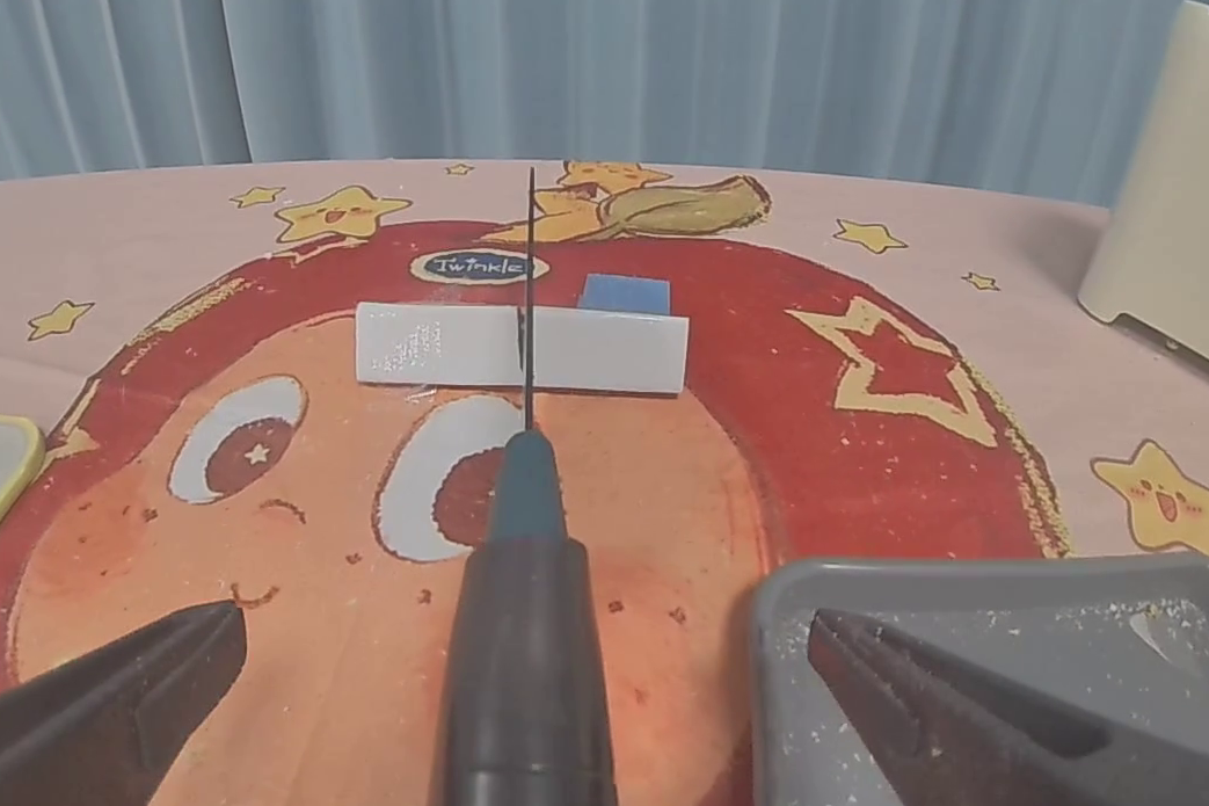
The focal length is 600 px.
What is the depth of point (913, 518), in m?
0.154
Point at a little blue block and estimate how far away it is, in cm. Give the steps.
Pixel: (627, 292)
Edges: (582, 290), (671, 298)
Apparent span = √((671 - 582)² + (298 - 290)²) = 89 px
Physical span ≈ 3.9 cm
Distance from the camera = focal length · physical span / apparent span = 600 · 3.9 / 89 = 26.3 cm
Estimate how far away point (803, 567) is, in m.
0.133
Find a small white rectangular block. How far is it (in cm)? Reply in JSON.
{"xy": [428, 347], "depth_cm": 21.0}
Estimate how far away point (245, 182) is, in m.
0.413
